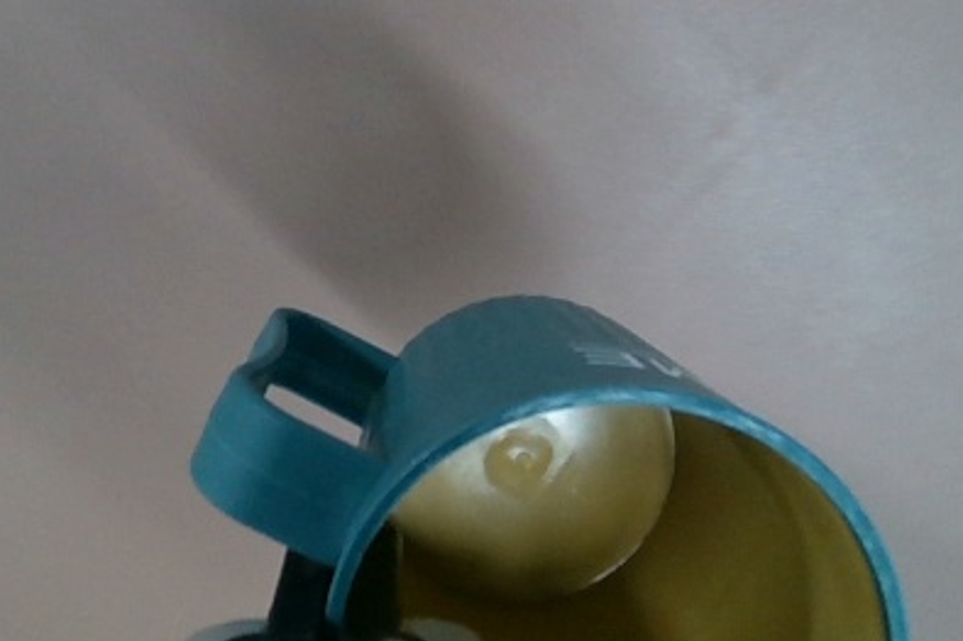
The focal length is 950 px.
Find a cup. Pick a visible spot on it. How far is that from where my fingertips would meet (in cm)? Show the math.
Where the fingertips would meet: pixel (344, 578), depth ≈ 16.4 cm
Cup: pixel (597, 561), depth ≈ 21.4 cm
Forward = object depth − fingertip depth = 21.4 − 16.4 = 5.0 cm
Right of the fingertips ≈ 5.4 cm
Down from the fingertips ≈ 1.4 cm
Distance = √(forward² + right² + down²) = √(5.0² + 5.4² + 1.4²) = 7.5 cm
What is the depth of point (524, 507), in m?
0.212
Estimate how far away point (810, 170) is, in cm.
33.3
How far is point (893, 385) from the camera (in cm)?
34.2
